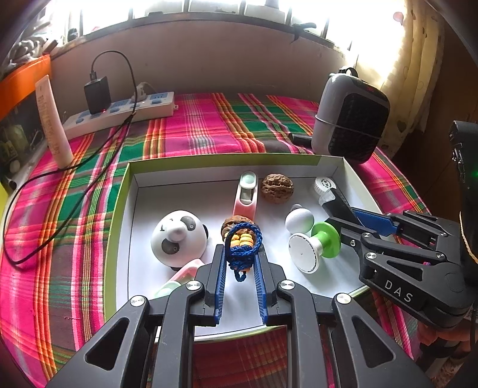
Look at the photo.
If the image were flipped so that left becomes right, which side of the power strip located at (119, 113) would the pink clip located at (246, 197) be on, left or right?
left
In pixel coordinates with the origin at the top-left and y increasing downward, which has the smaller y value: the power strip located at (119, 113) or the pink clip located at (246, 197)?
the power strip
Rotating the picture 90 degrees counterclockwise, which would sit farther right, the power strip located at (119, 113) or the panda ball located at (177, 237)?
the panda ball
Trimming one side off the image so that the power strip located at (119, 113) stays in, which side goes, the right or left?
right
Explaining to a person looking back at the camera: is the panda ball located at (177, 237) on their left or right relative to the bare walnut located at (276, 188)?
right
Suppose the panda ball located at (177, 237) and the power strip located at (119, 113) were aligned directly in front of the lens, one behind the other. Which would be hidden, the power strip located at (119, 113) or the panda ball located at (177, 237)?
the power strip
